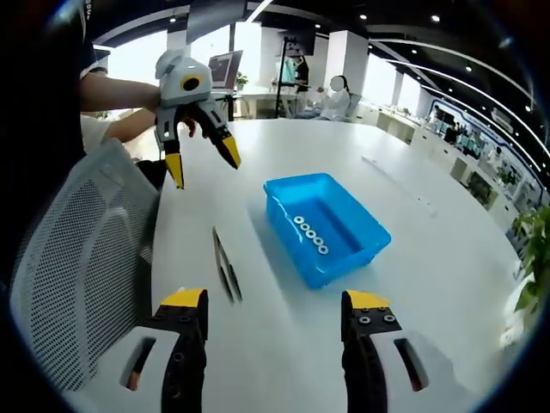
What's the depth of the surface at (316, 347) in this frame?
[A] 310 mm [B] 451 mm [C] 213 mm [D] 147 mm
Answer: D
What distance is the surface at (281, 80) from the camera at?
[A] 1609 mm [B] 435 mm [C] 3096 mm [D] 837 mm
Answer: A
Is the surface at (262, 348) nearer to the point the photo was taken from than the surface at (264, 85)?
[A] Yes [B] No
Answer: A
